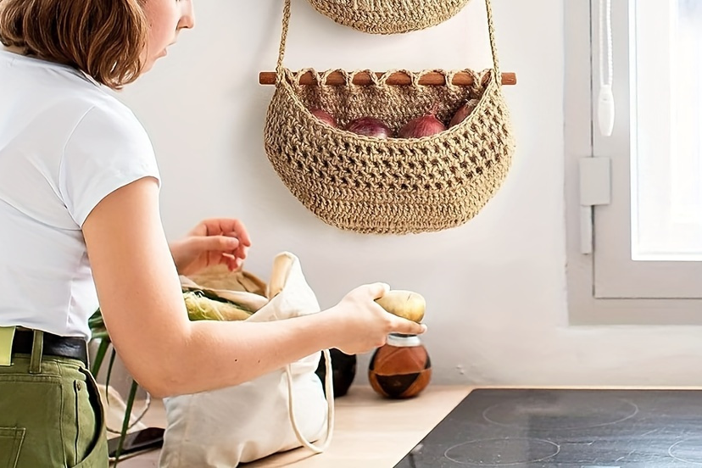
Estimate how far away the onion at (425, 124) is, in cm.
350.2
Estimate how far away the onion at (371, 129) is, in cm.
350.9
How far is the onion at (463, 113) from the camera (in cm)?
352.3
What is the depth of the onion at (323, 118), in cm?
351.7
